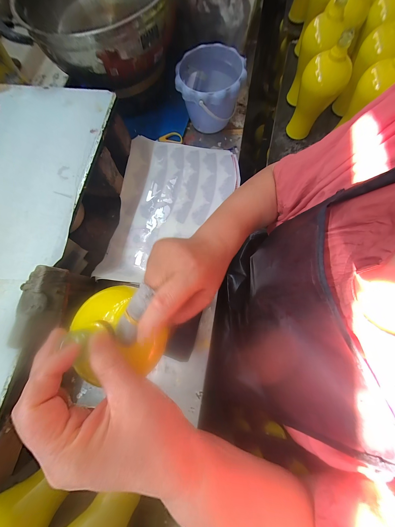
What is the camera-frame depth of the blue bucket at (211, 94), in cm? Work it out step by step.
Edge pixels: (211, 44), (211, 134)
True size across the view ~ 23.4 cm
Size in the image = 134 - 44 = 90 px
Focal length ~ 180 px
Depth = focal length * true size / size in the image = 180 * 23.4 / 90 = 46.8 cm
